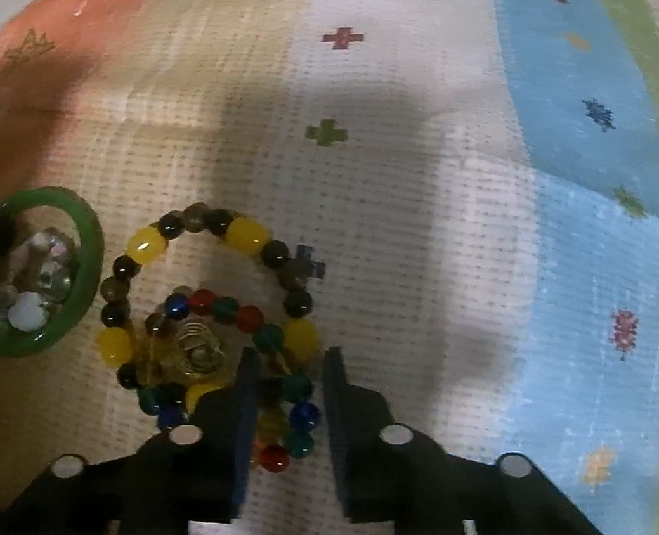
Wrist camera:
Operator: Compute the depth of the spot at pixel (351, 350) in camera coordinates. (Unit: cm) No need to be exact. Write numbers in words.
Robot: Thirteen centimetres.
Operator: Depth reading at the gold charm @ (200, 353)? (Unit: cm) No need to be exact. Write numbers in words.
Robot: Thirteen centimetres.
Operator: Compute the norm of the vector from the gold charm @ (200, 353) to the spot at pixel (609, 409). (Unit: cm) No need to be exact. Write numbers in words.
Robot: Seventeen centimetres.
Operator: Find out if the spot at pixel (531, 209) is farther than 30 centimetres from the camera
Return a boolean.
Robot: False
